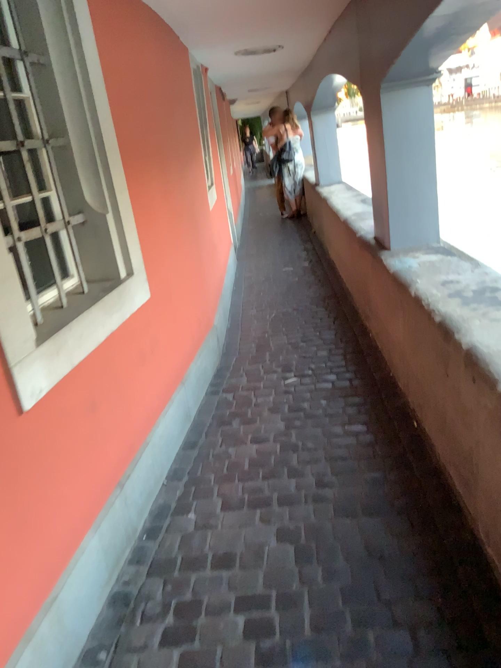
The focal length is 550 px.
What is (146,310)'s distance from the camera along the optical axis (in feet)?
7.81

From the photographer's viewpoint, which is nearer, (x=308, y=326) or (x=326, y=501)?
(x=326, y=501)

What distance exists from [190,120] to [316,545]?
8.76ft

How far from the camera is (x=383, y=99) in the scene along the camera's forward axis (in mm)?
2824

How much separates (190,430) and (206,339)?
33.9 inches

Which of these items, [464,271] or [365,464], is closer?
[365,464]

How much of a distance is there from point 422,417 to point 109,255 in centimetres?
146

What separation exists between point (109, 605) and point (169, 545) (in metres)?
0.29

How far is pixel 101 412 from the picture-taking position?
1.90 metres

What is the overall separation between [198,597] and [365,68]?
2.58 meters

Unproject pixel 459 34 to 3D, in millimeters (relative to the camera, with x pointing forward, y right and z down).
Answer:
(2178, 828, -1154)

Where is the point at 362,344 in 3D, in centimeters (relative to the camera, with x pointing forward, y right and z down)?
(341, 70, 11)

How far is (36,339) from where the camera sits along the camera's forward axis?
1606 millimetres

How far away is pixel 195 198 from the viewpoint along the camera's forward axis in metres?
3.36

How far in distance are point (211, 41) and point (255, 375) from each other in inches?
91.3

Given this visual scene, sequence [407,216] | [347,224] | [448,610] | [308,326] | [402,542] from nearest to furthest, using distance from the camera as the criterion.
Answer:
1. [448,610]
2. [402,542]
3. [407,216]
4. [308,326]
5. [347,224]

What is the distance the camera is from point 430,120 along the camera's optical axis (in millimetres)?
2908

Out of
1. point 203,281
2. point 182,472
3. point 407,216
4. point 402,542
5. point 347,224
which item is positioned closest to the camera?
point 402,542

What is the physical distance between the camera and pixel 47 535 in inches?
59.6

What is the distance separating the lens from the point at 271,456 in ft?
7.88

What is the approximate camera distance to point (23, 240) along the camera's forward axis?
5.57 ft

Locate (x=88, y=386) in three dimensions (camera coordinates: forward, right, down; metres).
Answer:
(1.83, -0.53, 0.20)

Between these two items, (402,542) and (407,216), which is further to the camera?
(407,216)
